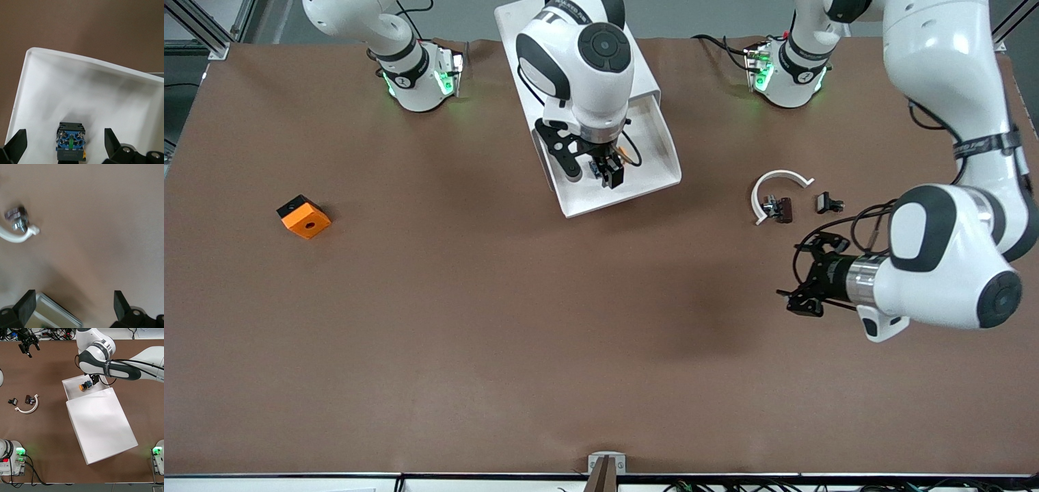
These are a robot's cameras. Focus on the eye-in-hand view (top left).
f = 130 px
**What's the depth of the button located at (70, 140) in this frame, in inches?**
around 6.4 in

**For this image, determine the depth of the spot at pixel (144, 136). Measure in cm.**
around 20.3 cm

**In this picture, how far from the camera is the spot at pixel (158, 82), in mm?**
around 154 mm

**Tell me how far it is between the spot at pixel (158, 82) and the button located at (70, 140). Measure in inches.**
around 4.9 in

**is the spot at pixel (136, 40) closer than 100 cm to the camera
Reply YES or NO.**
YES

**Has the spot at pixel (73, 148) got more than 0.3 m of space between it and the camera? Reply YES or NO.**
NO

